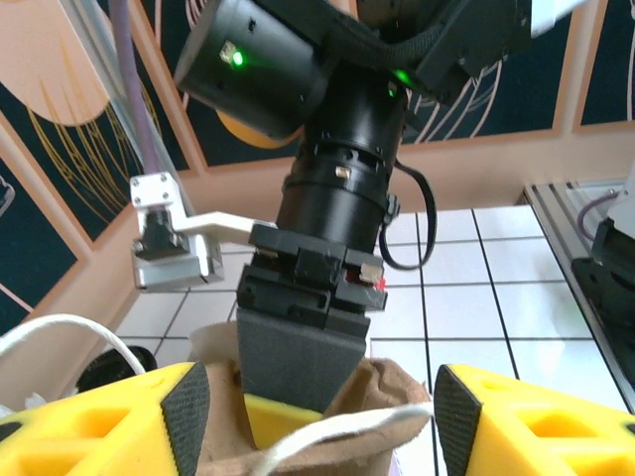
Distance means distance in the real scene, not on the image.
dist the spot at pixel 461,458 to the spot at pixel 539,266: 593 mm
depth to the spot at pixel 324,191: 196 mm
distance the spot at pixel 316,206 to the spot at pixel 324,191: 9 mm
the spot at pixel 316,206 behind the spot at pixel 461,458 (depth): 117 mm
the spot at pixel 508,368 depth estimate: 470 mm
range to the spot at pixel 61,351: 587 mm
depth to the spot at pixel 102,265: 683 mm
